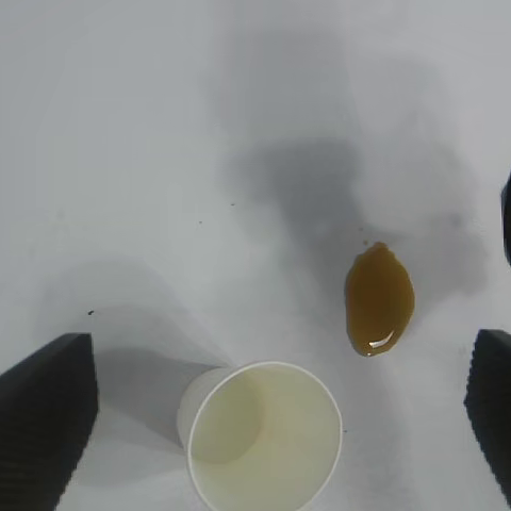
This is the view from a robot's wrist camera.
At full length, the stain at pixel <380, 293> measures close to 2.8 in.
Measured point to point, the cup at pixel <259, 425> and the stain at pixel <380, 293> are 4.5 in apart.
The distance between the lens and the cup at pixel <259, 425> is 12.6 in.
